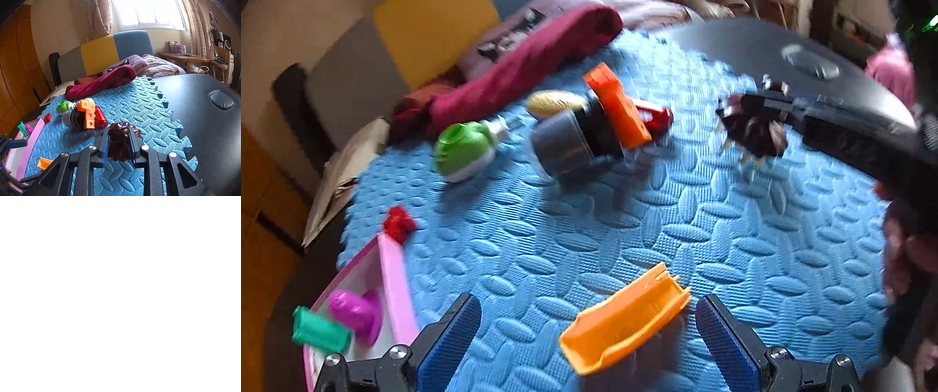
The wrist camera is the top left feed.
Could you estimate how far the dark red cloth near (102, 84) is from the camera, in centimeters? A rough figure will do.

~35 centimeters

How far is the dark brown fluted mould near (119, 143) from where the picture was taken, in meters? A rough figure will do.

~0.11 meters

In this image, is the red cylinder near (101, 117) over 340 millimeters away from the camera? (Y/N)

N

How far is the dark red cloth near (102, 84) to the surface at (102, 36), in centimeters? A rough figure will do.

~87 centimeters

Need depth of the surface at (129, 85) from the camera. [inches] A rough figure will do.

~14 inches

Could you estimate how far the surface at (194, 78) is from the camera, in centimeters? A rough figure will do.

~34 centimeters

